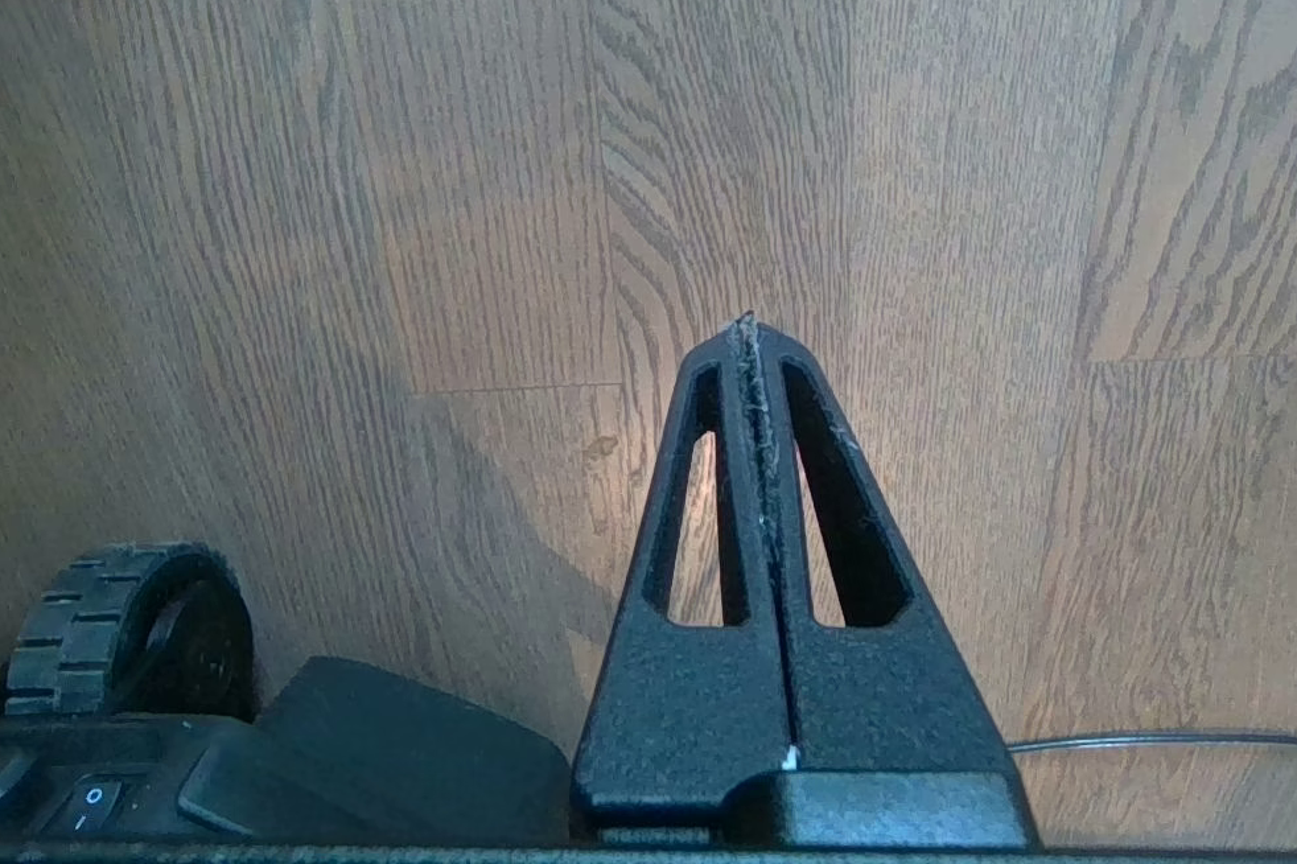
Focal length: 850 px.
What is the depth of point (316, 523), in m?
0.52
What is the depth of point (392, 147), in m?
0.43
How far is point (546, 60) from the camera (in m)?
0.41
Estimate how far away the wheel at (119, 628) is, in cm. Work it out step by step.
Real size ≈ 11.9 cm
Edge pixels: (23, 627), (250, 631)
Size in the image = √((250 − 23)² + (631 − 627)²) = 227 px
Depth = focal length × real size / size in the image = 850 × 11.9 / 227 = 44.6 cm
